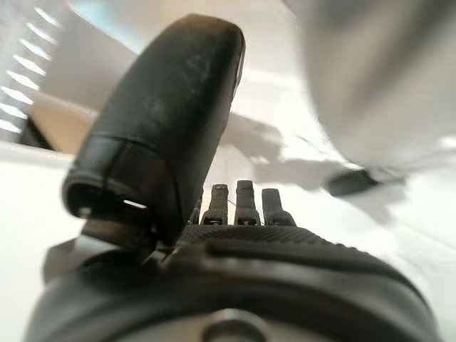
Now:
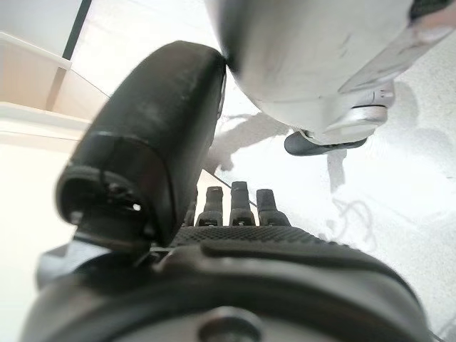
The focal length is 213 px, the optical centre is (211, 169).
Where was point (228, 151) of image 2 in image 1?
hidden
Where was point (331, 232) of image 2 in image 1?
hidden
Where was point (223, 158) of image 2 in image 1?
hidden
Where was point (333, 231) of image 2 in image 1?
hidden
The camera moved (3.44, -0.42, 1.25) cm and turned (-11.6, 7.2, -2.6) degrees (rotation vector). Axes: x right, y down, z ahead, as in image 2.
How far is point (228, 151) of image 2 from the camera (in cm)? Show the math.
In image 1: hidden, so can't triangulate
Depth by eye ≈ 71.3 cm
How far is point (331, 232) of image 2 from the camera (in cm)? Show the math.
In image 1: hidden, so can't triangulate
Depth by eye ≈ 57.8 cm
